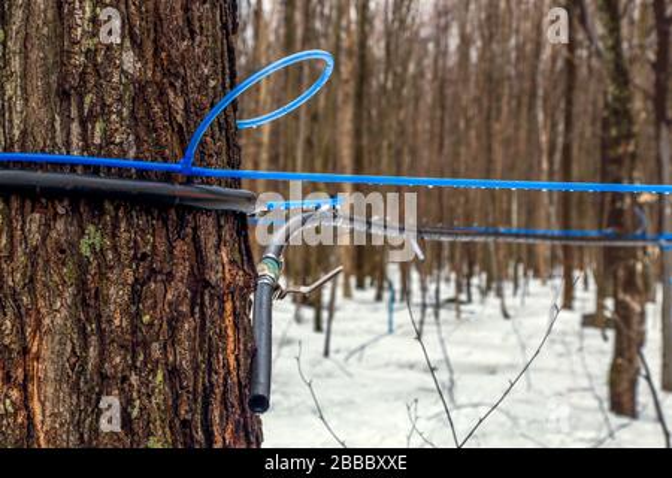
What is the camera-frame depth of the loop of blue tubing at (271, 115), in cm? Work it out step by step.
Edges: (187, 146), (334, 60)
Physical size across the line of sight ≈ 22.9 cm
Size in the image = √((334 − 187)² + (146 − 60)²) = 170 px
Focal length ≈ 720 px
Distance from the camera = focal length × physical size / size in the image = 720 × 22.9 / 170 = 97.0 cm
